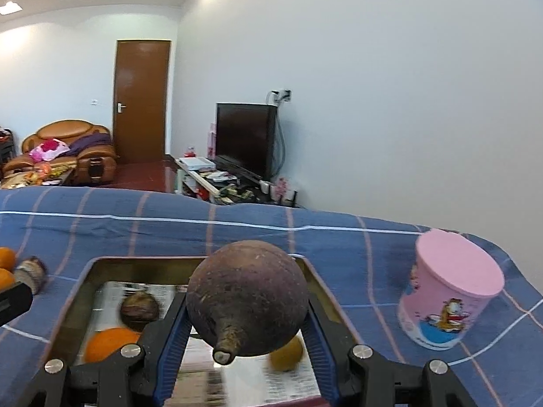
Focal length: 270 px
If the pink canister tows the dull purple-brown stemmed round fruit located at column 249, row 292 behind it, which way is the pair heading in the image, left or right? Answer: right
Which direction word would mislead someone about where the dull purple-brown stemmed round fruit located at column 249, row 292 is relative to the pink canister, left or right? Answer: right
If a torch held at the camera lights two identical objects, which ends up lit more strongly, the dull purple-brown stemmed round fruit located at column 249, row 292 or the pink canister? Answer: the dull purple-brown stemmed round fruit
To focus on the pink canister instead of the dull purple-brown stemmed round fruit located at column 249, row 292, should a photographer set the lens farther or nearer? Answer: farther
